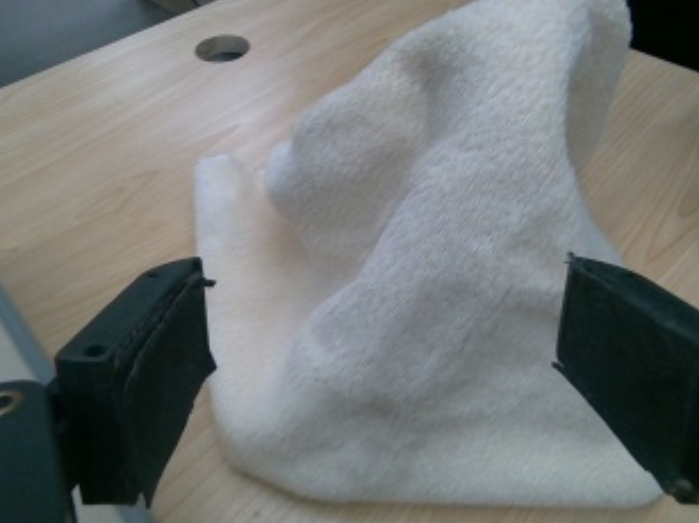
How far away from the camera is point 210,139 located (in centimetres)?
35.8

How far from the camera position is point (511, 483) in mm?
211

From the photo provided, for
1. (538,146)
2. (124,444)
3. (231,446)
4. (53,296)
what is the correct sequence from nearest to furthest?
(124,444) → (538,146) → (231,446) → (53,296)

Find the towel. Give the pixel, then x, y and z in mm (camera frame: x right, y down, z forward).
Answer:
(442, 269), at (34, 3, 186)

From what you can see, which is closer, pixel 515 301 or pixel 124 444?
pixel 124 444

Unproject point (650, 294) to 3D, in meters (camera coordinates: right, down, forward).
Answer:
(0.049, 0.005, 0.083)

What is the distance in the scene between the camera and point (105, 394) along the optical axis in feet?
0.207

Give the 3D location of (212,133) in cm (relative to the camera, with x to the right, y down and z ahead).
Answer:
(-10.2, -9.6, 36.3)

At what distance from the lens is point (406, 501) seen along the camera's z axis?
0.209 metres

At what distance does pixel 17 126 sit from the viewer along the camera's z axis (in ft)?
1.204

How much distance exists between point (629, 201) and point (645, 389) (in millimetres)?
288

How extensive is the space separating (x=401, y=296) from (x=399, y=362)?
26mm

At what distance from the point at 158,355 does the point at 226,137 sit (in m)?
0.310

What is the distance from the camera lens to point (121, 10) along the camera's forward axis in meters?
1.760

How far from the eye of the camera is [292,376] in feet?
0.673

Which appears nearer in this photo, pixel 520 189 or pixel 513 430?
pixel 520 189

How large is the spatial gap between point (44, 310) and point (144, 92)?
21.2cm

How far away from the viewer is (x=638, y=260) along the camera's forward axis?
293 millimetres
